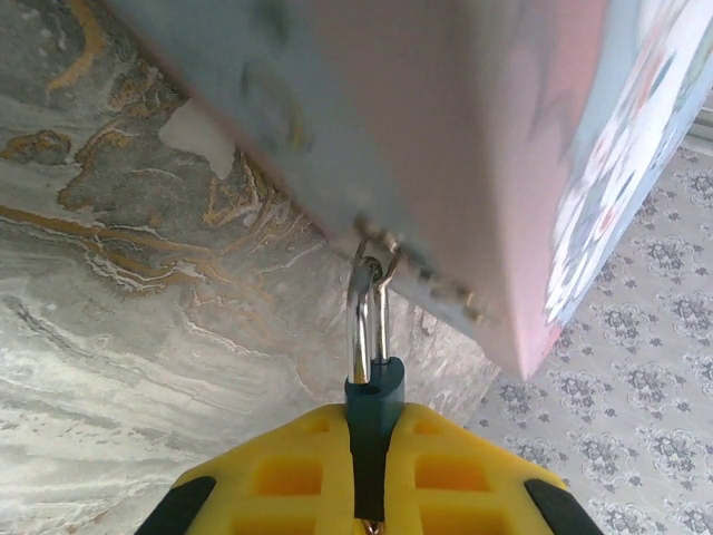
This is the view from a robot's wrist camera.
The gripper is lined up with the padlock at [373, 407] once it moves 1 mm right and 16 mm up.
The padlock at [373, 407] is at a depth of 77 mm.
